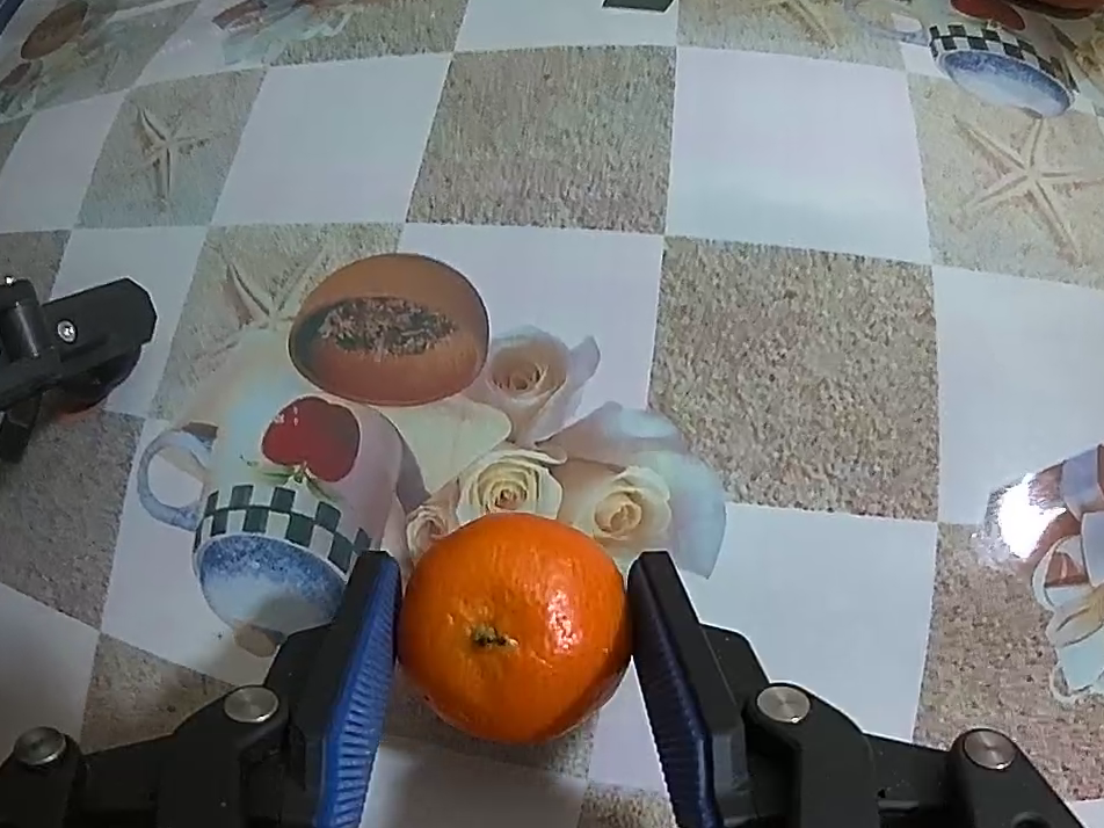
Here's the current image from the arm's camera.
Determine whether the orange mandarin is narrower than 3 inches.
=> Yes
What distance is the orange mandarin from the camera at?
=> 4.0 inches
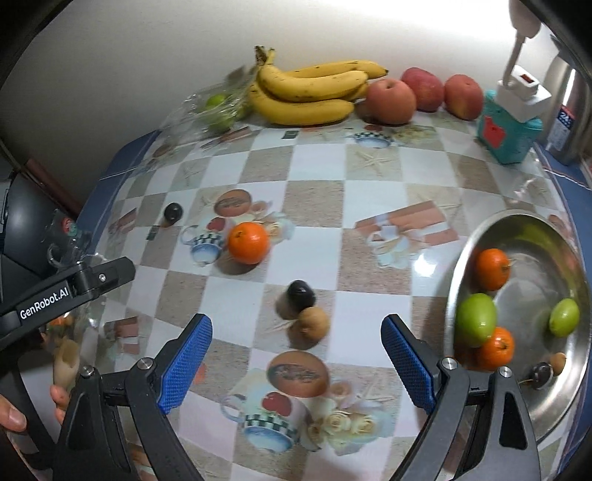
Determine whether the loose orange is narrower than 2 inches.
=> Yes
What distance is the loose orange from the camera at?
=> 7.7 inches
